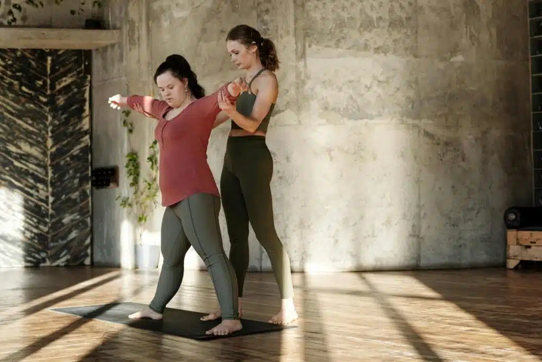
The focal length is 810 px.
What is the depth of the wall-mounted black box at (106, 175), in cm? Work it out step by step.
Endpoints: (91, 177), (118, 177)
Physical size ≈ 31.4 cm
Size in pixels = 118 − 91 = 27 px
Depth = focal length × physical size / size in pixels = 810 × 31.4 / 27 = 942.0 cm
